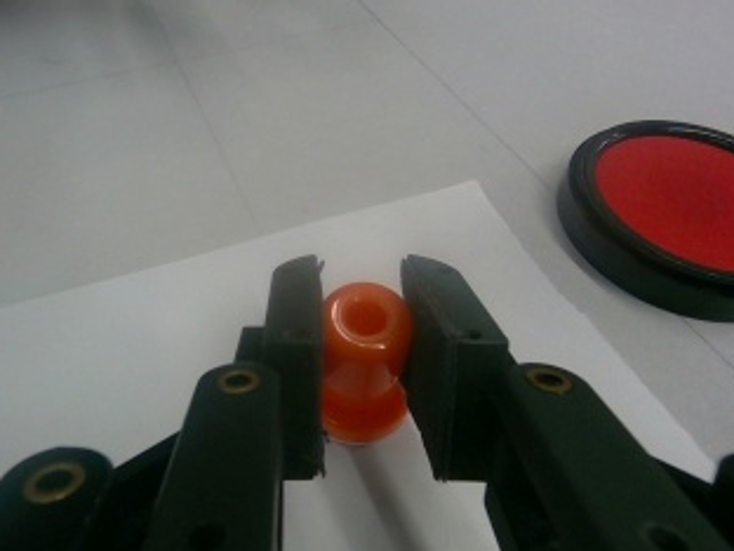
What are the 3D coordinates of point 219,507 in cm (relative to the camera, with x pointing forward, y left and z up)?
(4.8, 1.4, -2.2)

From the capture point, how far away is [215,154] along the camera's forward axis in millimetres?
168

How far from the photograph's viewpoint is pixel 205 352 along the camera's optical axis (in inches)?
4.85

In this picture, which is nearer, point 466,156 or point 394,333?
point 394,333

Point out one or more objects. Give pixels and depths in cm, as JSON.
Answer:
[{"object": "orange stamp", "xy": [363, 354], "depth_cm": 8.2}]

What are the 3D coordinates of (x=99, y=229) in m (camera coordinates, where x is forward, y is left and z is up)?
(0.144, 0.079, 0.014)

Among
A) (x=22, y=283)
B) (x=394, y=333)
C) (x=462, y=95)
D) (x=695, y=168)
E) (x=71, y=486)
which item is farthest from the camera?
(x=462, y=95)

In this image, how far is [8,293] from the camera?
5.05 inches

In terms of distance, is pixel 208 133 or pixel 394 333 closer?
pixel 394 333

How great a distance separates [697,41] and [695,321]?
0.158m

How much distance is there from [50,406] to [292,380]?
2.92 inches

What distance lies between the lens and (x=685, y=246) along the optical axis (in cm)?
14.2

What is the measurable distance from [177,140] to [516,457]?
150 millimetres

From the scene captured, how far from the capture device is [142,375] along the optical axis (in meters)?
0.118

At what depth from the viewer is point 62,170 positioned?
15.8 cm

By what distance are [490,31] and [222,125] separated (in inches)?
5.11

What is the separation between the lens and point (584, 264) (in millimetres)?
151

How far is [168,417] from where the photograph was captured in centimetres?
11.2
